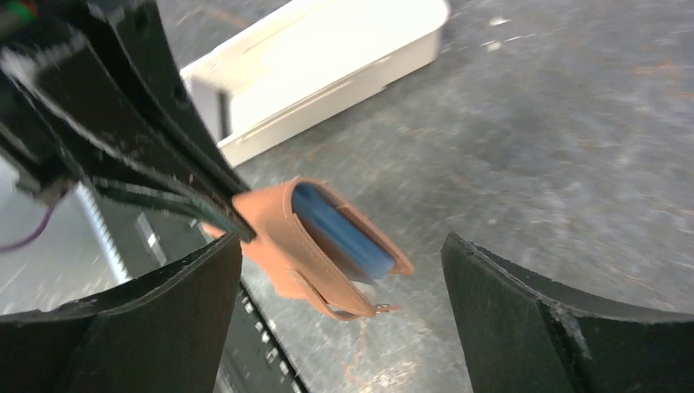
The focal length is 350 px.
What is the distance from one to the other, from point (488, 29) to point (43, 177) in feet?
1.14

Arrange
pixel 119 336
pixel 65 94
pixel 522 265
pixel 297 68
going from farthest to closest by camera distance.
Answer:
pixel 297 68, pixel 522 265, pixel 65 94, pixel 119 336

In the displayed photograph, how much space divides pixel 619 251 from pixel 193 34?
49.6 centimetres

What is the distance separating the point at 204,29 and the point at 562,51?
0.39 metres

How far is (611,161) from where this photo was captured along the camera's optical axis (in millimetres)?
278

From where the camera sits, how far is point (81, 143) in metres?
0.14

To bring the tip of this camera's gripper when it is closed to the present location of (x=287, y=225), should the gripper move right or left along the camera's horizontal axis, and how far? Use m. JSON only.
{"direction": "left", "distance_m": 0.021}

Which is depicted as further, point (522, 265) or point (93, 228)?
point (93, 228)

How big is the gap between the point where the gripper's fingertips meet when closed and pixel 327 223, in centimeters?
0.8

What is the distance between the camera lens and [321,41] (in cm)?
36.8

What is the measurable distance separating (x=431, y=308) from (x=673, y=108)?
0.24 metres

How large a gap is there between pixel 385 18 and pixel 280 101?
13.8 cm

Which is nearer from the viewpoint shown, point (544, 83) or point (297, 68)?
point (544, 83)

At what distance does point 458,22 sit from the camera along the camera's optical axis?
334 millimetres

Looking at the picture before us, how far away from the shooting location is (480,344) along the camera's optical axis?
0.10 m

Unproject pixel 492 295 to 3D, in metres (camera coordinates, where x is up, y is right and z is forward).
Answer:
(-0.027, 0.040, 0.097)

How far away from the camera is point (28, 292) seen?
1.477ft

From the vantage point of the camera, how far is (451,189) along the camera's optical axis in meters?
0.31

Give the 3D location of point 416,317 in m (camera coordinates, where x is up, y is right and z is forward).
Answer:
(-0.103, 0.062, 0.305)

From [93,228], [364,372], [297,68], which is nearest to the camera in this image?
[364,372]

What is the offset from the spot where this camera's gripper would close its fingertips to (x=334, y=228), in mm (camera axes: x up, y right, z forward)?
(4, -3, 2)

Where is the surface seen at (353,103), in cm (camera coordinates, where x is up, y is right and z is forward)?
(9.2, 0.8, 34.7)

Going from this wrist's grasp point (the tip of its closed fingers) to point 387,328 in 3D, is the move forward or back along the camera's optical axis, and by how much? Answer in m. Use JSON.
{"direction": "forward", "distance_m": 0.162}

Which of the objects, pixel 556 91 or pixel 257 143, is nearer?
pixel 556 91

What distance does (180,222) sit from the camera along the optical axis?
0.40 metres

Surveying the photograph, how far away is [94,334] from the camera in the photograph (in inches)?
2.36

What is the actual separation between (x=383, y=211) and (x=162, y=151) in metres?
0.22
